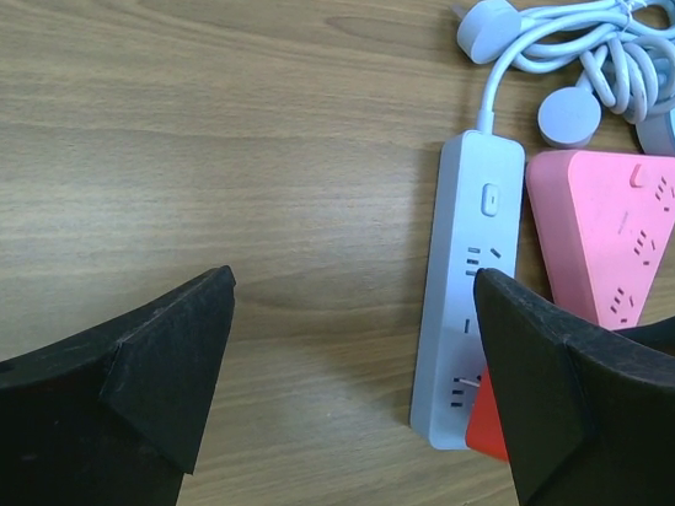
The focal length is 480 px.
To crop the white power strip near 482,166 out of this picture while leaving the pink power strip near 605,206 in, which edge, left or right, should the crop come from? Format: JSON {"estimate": "left"}
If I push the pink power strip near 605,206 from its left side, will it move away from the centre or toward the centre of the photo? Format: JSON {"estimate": "away from the centre"}
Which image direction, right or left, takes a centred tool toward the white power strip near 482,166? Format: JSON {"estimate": "right"}
